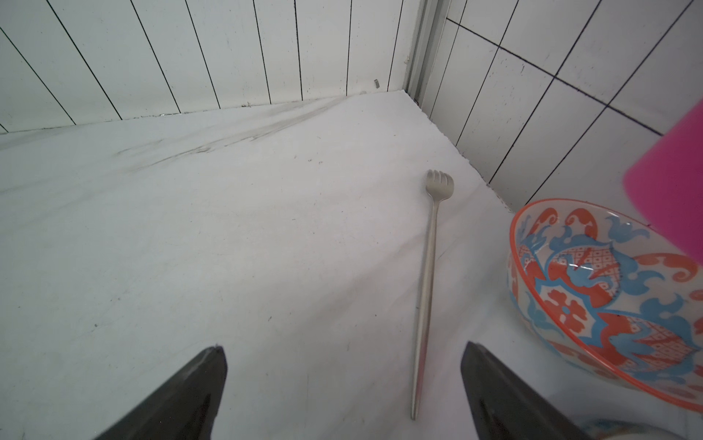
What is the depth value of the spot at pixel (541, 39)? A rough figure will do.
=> Approx. 10 in.
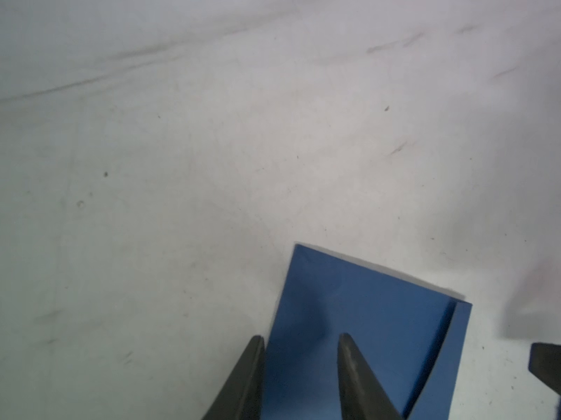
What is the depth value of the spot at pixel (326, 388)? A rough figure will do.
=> Approx. 4 in.
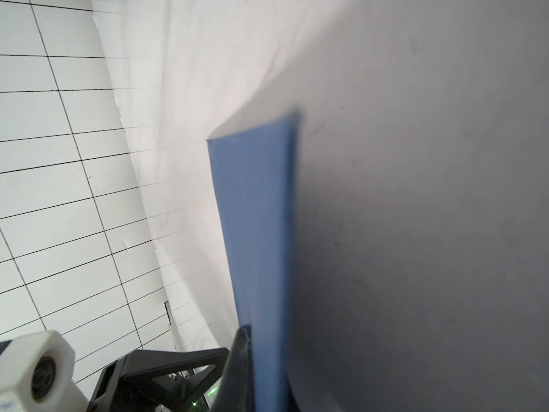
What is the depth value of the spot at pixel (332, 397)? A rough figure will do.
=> Approx. 3 in.
